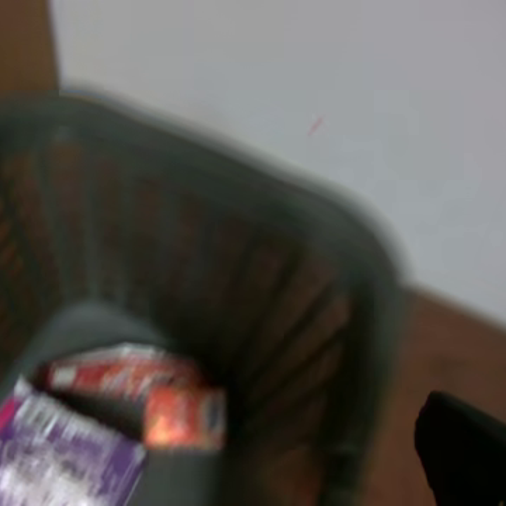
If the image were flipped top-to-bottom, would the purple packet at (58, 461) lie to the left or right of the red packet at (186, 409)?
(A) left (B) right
A
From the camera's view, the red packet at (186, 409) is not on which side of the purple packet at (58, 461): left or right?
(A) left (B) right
A
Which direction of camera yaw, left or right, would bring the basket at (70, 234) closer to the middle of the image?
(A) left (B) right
A
